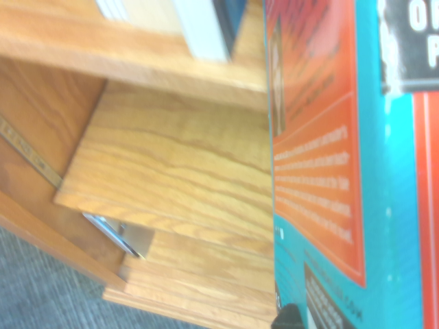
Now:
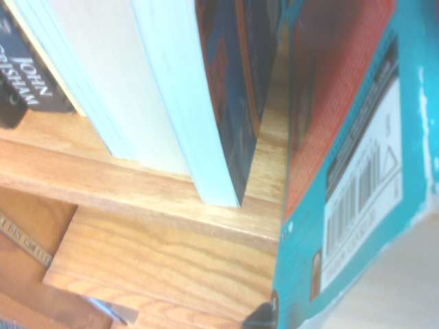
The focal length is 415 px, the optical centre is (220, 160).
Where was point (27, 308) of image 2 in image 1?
[39, 220]
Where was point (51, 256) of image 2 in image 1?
[61, 178]
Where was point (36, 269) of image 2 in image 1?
[47, 188]
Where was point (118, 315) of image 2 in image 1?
[129, 246]
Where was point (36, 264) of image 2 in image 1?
[47, 183]
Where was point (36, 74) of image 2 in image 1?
out of view
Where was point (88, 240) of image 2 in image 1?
[97, 164]
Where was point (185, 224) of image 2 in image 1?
[176, 81]
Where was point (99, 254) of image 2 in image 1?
[107, 176]
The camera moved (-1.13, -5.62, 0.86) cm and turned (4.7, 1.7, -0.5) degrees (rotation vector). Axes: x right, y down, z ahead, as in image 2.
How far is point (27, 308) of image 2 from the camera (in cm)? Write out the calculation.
Same point in image 1: (39, 220)
Lens distortion: small
With the camera's turn undone = (39, 220) rotated by (-4.7, -1.7, 0.5) degrees = (21, 255)
Parallax in y = 255 − 308 = -53 px
Pixels from centre = 255 − 160 = 95 px
Depth = (focal length × move down − pixels from centre × move ahead) ÷ parallax = (415 × (-5.62) − 95 × 0.86) ÷ (-53) = (-2332.3 − 81.7) ÷ (-53) = -2414 ÷ (-53) = 45.5 cm
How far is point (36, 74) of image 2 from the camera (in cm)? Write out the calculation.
Same point in image 1: out of view, so can't triangulate
Depth by eye ≈ 20.8 cm
